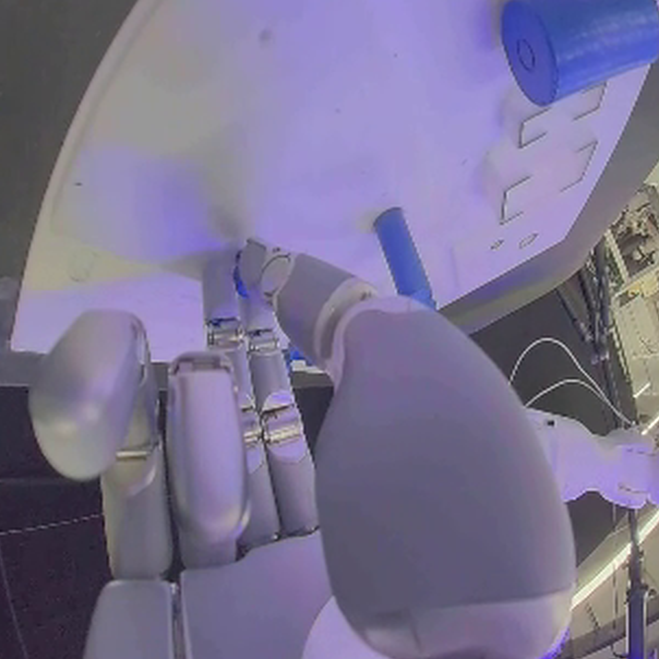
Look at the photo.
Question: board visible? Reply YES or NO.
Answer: YES.

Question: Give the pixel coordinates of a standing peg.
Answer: (402, 254)

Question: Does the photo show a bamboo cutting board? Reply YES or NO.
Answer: NO.

